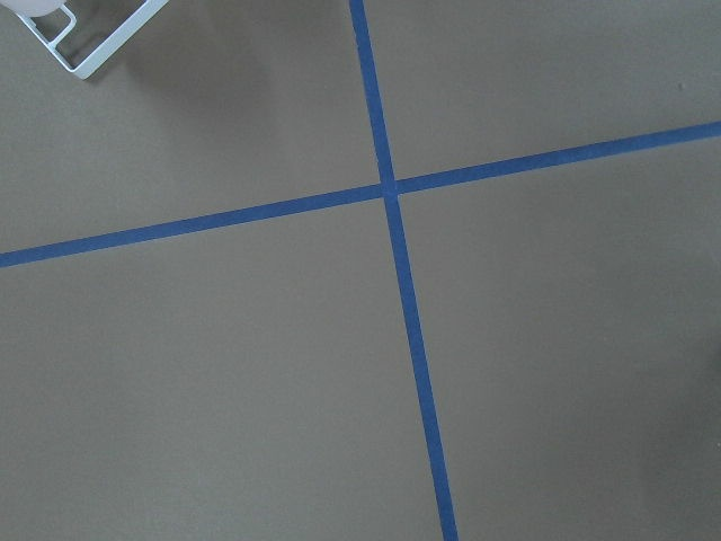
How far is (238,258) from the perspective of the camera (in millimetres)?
368

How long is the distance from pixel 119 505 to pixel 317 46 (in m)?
0.353

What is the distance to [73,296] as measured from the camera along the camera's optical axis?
37.6 cm

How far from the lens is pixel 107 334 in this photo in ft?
1.225

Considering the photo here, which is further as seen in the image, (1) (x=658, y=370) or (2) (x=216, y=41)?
(2) (x=216, y=41)

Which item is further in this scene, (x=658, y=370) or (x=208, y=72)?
(x=208, y=72)

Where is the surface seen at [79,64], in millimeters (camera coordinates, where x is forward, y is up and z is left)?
(378, 151, 204)

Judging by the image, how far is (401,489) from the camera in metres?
0.358

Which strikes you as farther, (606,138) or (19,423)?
(19,423)

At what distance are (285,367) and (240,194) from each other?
12.6 centimetres

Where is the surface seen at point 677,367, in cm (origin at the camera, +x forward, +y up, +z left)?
(34.7, -6.3, -21.0)

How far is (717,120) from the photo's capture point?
1.143 ft

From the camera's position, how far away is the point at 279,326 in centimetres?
36.5

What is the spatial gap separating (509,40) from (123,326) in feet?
1.101

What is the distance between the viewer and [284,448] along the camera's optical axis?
1.193ft

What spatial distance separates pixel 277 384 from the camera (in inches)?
14.36

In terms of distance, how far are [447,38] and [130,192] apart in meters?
0.248

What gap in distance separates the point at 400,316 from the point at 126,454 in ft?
0.713

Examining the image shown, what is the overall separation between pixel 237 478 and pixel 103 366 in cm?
12.4

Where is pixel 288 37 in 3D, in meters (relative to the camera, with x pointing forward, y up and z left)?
(0.369, 0.166, 0.051)

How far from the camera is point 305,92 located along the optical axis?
0.367m
